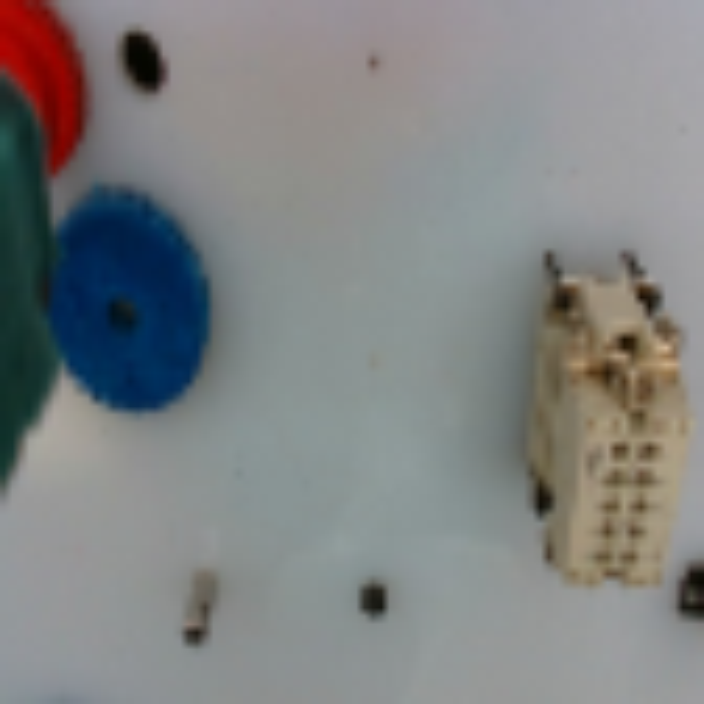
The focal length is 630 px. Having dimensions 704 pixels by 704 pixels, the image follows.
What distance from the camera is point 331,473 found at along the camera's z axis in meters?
0.294

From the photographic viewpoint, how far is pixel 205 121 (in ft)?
0.787

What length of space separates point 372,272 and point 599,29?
5.11 inches

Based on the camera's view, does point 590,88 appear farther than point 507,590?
No

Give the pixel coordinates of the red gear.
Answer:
[37, 88]

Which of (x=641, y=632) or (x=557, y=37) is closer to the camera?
(x=557, y=37)

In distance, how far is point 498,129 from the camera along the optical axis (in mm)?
227

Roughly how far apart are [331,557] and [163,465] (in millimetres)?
98

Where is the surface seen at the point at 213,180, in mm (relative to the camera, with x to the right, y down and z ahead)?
(-58, -72, 250)

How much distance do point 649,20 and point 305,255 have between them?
6.45 inches

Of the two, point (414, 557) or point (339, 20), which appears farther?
point (414, 557)

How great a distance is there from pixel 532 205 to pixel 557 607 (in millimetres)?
208

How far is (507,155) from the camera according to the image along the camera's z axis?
23.0cm

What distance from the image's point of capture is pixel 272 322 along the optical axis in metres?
0.271

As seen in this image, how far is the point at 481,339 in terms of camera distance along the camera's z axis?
0.859 feet

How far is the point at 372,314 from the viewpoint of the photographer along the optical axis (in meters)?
0.261

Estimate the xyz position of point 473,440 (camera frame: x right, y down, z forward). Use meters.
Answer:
(0.054, 0.039, 0.281)

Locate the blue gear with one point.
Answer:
(129, 297)

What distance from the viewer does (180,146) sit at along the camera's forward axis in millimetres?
245
